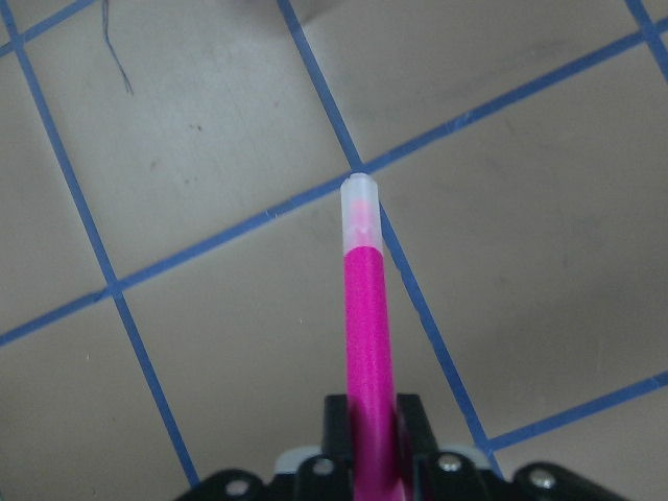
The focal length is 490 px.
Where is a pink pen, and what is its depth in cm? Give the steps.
Location: (367, 329)
Endpoints: (346, 339), (388, 336)
Apparent size = √((388 - 346)² + (339 - 336)²) = 42 px
Real size ≈ 1.4 cm
Depth = focal length × real size / apparent size = 490 × 1.4 / 42 = 16.3 cm
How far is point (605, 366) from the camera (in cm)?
36.5
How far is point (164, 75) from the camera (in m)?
0.422
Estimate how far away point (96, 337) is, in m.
0.434
